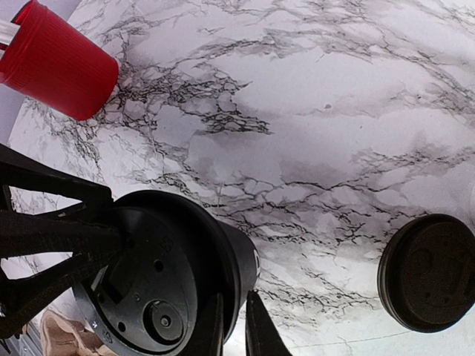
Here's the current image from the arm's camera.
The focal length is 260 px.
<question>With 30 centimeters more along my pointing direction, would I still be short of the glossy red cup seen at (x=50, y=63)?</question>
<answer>no</answer>
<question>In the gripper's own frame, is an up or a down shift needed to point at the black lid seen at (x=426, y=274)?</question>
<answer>In the end effector's frame, pointing straight at the black lid seen at (x=426, y=274) requires the gripper to move down.</answer>
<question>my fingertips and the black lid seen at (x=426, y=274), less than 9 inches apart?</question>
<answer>yes</answer>
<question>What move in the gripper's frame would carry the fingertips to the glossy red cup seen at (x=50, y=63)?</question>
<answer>It's 8 inches to the left, 4 inches up and 7 inches forward.</answer>
